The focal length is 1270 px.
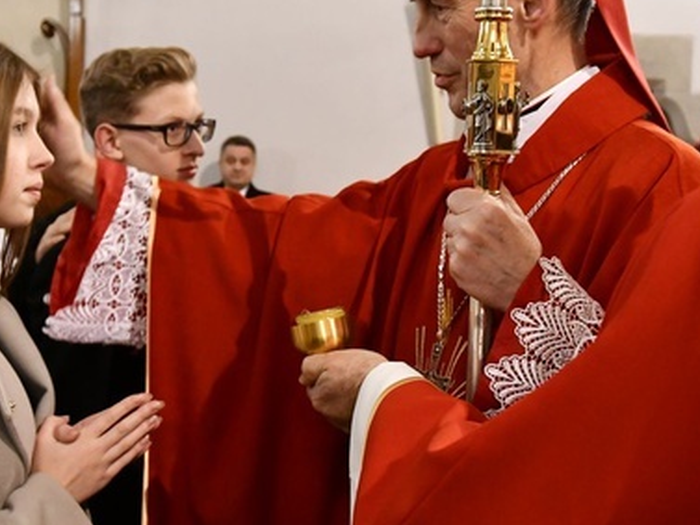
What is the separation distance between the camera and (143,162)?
3426 mm

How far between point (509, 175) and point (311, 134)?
17.2 ft

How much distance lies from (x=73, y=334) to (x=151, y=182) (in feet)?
1.11

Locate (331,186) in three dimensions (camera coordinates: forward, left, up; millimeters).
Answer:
(7314, 108, 438)

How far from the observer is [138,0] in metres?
7.31

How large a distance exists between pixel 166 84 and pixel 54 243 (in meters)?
0.56

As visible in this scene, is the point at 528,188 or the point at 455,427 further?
the point at 528,188

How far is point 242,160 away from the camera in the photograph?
275 inches

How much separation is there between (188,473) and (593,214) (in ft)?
3.07

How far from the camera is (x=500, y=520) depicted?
4.03ft

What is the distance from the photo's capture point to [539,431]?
1220 millimetres

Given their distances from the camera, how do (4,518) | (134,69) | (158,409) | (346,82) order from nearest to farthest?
1. (4,518)
2. (158,409)
3. (134,69)
4. (346,82)

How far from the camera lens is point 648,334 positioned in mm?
1164

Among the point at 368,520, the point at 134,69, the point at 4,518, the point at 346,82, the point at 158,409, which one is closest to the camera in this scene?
the point at 368,520

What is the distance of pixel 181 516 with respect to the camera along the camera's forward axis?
2.40 metres

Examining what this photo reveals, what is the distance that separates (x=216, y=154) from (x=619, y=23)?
529cm

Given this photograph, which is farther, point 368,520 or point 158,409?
point 158,409

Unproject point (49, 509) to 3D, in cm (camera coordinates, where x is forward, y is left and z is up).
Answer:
(183, 44, -36)

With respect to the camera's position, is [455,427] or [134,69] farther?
[134,69]

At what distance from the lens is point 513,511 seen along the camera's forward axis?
1220mm

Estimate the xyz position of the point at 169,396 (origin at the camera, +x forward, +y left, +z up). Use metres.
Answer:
(2.40, 0.34, -0.25)

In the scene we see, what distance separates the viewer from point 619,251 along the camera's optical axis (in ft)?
6.05

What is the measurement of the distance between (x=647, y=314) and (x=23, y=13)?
668cm
